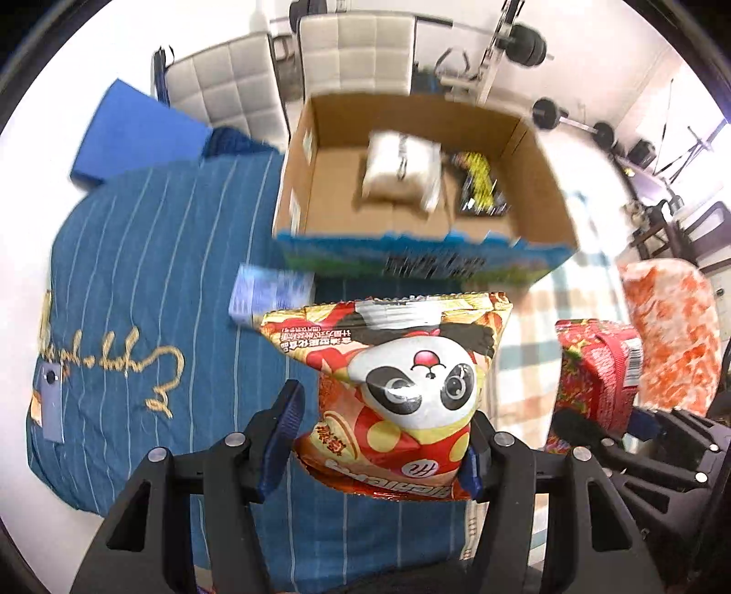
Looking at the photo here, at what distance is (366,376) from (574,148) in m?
2.656

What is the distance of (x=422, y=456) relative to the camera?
7.0 centimetres

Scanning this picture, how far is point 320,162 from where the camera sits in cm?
40.6

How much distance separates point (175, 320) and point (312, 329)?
35.5 centimetres

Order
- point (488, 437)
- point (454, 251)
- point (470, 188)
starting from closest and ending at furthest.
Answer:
point (488, 437)
point (454, 251)
point (470, 188)

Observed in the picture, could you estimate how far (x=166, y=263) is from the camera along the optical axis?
351 mm

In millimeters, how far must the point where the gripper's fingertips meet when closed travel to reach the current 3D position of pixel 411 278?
246

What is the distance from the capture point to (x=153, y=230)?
14.19 inches

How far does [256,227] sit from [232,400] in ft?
0.800

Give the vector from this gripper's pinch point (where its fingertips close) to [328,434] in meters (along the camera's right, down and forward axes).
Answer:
(-0.012, 0.004, -0.050)

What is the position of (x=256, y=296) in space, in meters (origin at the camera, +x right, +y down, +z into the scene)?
(-0.132, -0.017, 0.313)

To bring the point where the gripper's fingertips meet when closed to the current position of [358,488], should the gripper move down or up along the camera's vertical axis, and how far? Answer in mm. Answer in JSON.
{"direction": "down", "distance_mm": 26}

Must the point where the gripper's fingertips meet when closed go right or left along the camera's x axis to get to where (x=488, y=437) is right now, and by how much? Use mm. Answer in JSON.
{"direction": "right", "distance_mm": 38}

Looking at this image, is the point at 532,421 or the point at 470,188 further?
the point at 470,188

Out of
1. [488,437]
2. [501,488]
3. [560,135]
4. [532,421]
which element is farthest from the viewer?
[560,135]

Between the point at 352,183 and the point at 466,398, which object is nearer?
the point at 466,398

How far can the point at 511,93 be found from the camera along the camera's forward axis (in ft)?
5.122

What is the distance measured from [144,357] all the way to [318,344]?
39.7cm

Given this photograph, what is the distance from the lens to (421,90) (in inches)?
50.49

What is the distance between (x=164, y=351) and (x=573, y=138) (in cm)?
291.9

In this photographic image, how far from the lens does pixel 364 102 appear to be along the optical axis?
13.03 inches

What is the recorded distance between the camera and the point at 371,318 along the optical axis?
0.285 feet

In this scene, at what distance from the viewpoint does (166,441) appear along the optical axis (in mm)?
285

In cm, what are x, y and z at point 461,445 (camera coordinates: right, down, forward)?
(2.7, 3.8, 7.0)

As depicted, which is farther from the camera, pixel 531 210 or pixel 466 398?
pixel 531 210

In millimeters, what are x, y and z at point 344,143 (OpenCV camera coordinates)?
(-39, -279, 406)

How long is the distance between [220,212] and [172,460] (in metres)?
0.415
